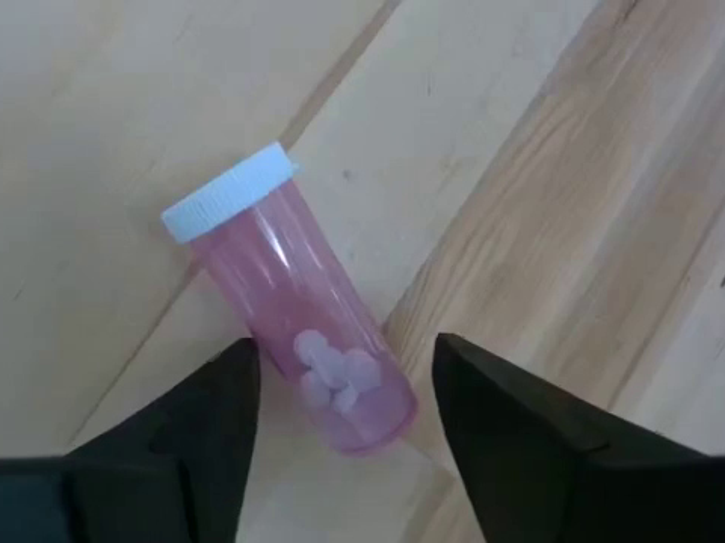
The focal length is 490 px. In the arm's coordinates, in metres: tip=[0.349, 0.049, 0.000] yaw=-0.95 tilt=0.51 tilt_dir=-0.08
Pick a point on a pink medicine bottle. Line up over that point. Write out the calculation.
Pink medicine bottle: pixel (296, 320)
Spot straight below the gripper: (347, 356)
Error right in the image ≈ -0.015 m
Error up in the image ≈ 0.008 m
Image right, in the arm's axes = (cos(yaw), sin(yaw)) = (cos(-0.95), sin(-0.95)) = (0.582, -0.813)
Image up, in the arm's axes = (-sin(yaw), cos(yaw)) = (0.813, 0.582)
Move = error right × image right + error up × image up = -0.015 × (0.582, -0.813) + 0.008 × (0.813, 0.582) = (-0.002, 0.017) m
Goal = tip + move = (0.349, 0.049) + (-0.002, 0.017) = (0.347, 0.066) m
Distance to move = √((-0.002)² + 0.017²) = 0.017 m
Lined up before the move (within 0.02 m)? 0.017 < 0.02, so yes
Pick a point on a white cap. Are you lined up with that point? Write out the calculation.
White cap: pixel (225, 192)
Spot straight below the gripper: (347, 356)
Error right in the image ≈ -0.032 m
Error up in the image ≈ 0.031 m
Image right, in the arm's axes = (cos(yaw), sin(yaw)) = (cos(-0.95), sin(-0.95)) = (0.582, -0.813)
Image up, in the arm's axes = (-sin(yaw), cos(yaw)) = (0.813, 0.582)
Move = error right × image right + error up × image up = -0.032 × (0.582, -0.813) + 0.031 × (0.813, 0.582) = (0.007, 0.044) m
Goal = tip + move = (0.349, 0.049) + (0.007, 0.044) = (0.356, 0.093) m
Distance to move = √(0.007² + 0.044²) = 0.045 m
Lined up (within 0.02 m)? 0.045 ≥ 0.02, so no
